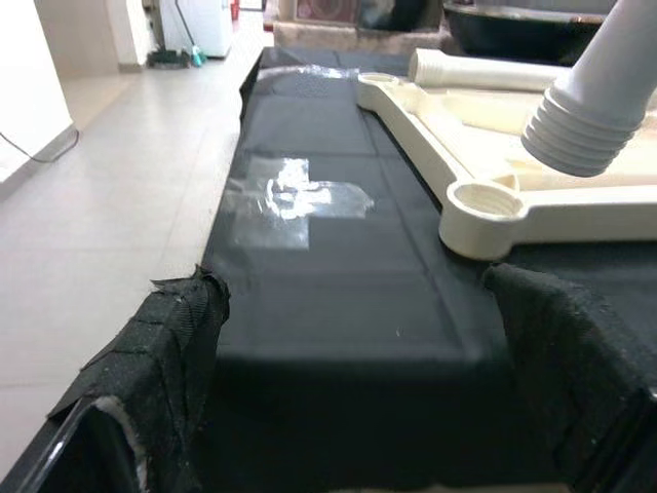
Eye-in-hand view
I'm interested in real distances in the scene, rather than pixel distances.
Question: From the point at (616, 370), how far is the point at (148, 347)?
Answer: 7.2 centimetres

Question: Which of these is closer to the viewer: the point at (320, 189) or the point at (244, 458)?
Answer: the point at (244, 458)

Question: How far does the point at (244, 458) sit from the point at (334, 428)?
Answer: 4.8 centimetres

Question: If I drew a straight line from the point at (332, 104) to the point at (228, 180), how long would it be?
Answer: 25.6 centimetres

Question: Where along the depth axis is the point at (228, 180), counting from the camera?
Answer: 35.4 centimetres

